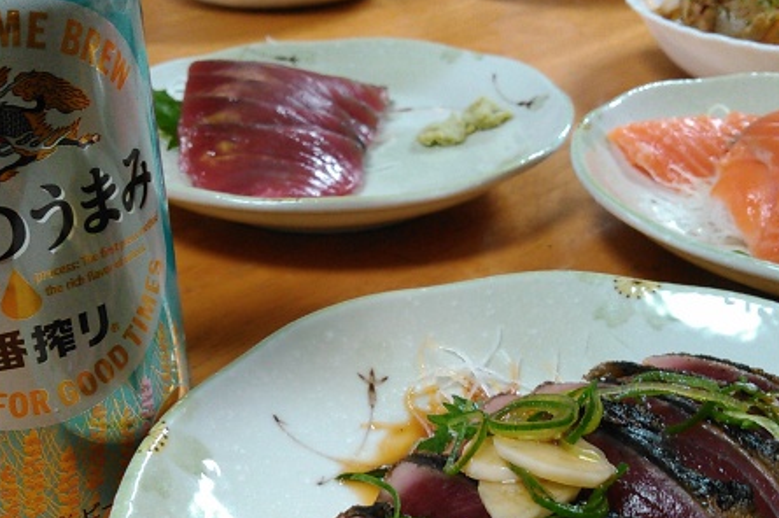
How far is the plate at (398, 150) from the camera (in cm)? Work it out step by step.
Endpoints: (163, 140), (568, 138)
Actual span ≈ 15.2 cm
Span in the image = √((568 - 163)² + (140 - 138)²) = 405 px
Focal length ≈ 970 px
Distance from the camera = focal length · actual span / span in the image = 970 · 15.2 / 405 = 36.4 cm
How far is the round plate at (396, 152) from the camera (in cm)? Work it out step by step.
Endpoints: (160, 141), (571, 131)
Actual span ≈ 15.4 cm
Span in the image = √((571 - 160)² + (141 - 131)²) = 411 px
Distance from the camera = focal length · actual span / span in the image = 970 · 15.4 / 411 = 36.3 cm
